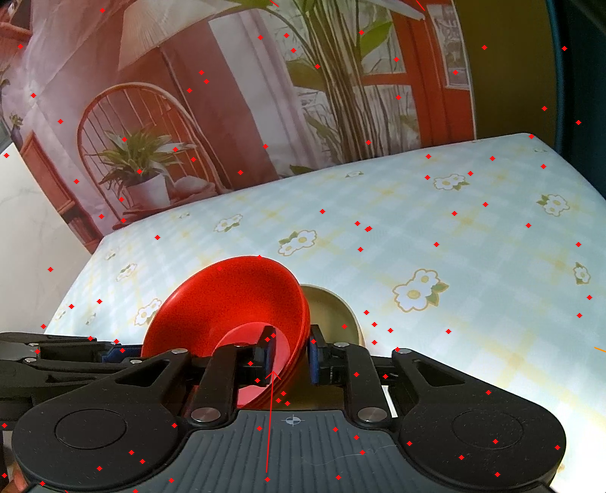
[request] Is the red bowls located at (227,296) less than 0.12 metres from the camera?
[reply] no
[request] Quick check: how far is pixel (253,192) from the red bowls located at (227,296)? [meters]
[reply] 0.298
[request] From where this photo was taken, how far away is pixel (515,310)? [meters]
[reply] 0.164
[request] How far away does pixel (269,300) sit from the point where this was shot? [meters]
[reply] 0.193
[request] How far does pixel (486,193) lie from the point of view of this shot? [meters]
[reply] 0.263
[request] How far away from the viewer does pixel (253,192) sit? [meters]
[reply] 0.464
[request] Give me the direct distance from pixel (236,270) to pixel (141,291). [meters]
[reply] 0.252
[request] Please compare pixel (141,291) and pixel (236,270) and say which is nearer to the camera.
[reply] pixel (236,270)
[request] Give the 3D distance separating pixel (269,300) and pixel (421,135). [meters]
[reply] 0.402
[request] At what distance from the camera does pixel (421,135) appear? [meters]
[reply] 0.411
